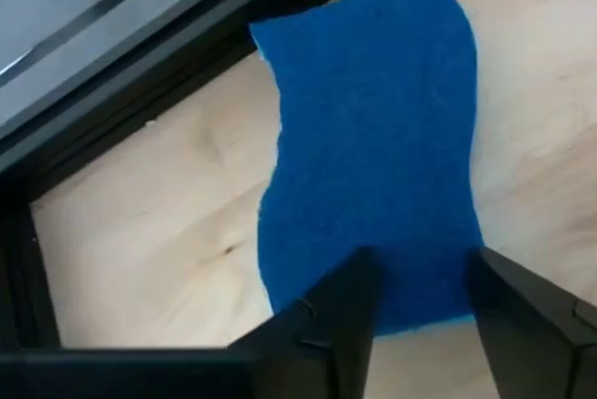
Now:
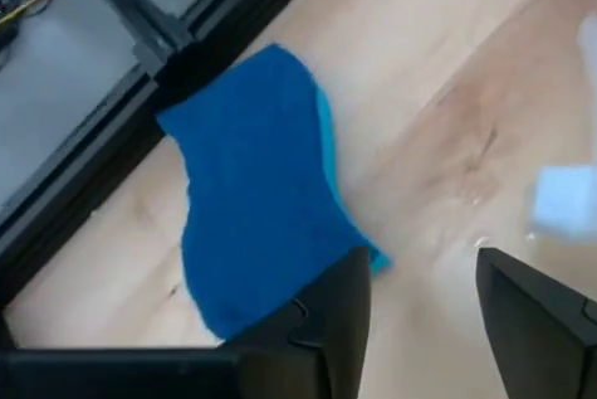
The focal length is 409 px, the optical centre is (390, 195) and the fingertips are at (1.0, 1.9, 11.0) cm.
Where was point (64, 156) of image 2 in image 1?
[129, 49]
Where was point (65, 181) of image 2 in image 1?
[125, 76]
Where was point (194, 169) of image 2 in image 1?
[288, 111]
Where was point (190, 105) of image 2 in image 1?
[297, 22]
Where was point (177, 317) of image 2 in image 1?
[228, 282]
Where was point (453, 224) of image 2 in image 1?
out of view
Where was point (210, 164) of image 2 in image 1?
[310, 109]
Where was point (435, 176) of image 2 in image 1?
[594, 217]
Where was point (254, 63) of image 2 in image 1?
out of view
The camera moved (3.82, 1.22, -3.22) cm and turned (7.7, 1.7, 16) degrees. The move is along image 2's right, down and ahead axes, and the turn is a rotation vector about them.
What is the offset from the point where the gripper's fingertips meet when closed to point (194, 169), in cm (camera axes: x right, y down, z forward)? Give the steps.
Match in image 1: (288, 111)
Lens distortion: small
Without the rotation = (288, 111) rotated by (-7.7, -1.7, -16) degrees = (265, 199)
Shift in x = 265 - 194 = 71 px
Pixels from centre = 265 - 390 = -125 px
Depth = (focal length * move right - pixels from centre * move ahead) / shift = (409 * 3.82 - (-125) * (-3.22)) / 71 = (1562.38 - 402.5) / 71 = 1159.88 / 71 = 16.3 cm
Right of the camera = (x - centre x) * depth / focal length = (194 - 390) * 16.3 / 409 = -7.8 cm
Down from the camera = (y - centre y) * depth / focal length = (169 - 195) * 16.3 / 409 = -1.0 cm
From the fingertips = (right, down, depth) - fingertips = (-7.8, -1.0, 16.3) - (1.0, 1.9, 11.0) = (-8.8, -2.9, 5.3) cm
Would closing now pinch that exact spot? no
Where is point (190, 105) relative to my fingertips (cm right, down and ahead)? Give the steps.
Match in image 1: (297, 22)
Lens distortion: small
Without the rotation = (297, 22) rotated by (-7.7, -1.7, -16) degrees = (253, 114)
Shift in x = 253 - 190 = 63 px
Pixels from centre = 253 - 390 = -137 px
Depth = (focal length * move right - pixels from centre * move ahead) / shift = (409 * 3.82 - (-137) * (-3.22)) / 63 = (1562.38 - 441.14) / 63 = 1121.24 / 63 = 17.8 cm
Right of the camera = (x - centre x) * depth / focal length = (190 - 390) * 17.8 / 409 = -8.7 cm
Down from the camera = (y - centre y) * depth / focal length = (105 - 195) * 17.8 / 409 = -3.9 cm
From the fingertips = (right, down, depth) - fingertips = (-8.7, -3.9, 17.8) - (1.0, 1.9, 11.0) = (-9.7, -5.8, 6.8) cm
Would closing now pinch that exact spot? no
